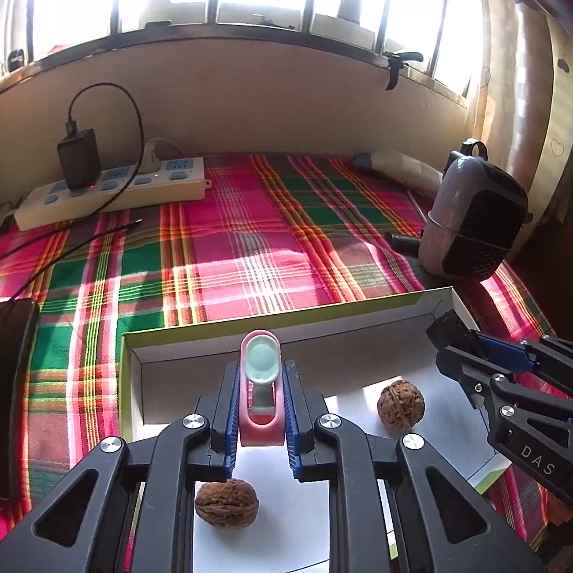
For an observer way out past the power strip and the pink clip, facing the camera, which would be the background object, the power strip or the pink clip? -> the pink clip
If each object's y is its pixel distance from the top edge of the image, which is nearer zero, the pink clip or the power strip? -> the power strip
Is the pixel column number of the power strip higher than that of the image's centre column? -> no
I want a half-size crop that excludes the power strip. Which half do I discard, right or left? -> left
